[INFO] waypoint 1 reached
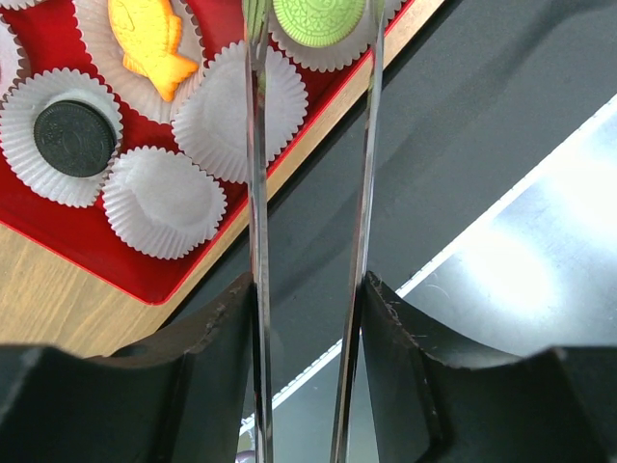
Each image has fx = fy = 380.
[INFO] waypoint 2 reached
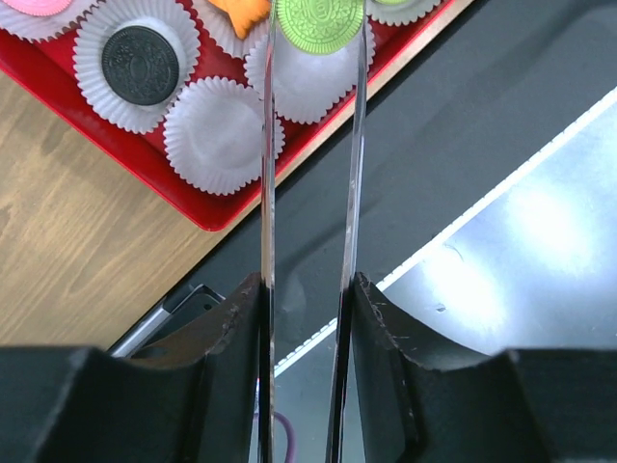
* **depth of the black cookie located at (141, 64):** 23.4 cm
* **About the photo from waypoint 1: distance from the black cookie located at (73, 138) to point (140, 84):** 5.5 cm
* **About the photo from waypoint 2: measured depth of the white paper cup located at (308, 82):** 25.1 cm
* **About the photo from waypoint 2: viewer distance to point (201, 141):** 26.3 cm
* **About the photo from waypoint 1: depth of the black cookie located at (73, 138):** 22.9 cm
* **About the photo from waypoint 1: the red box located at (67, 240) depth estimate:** 22.1 cm
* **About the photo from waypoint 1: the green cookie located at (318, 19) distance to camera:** 20.5 cm
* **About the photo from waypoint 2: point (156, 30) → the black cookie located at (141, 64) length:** 2.2 cm
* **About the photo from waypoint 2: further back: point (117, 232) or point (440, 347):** point (117, 232)
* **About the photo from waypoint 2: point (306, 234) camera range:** 30.9 cm
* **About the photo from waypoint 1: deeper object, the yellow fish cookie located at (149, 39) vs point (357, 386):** point (357, 386)
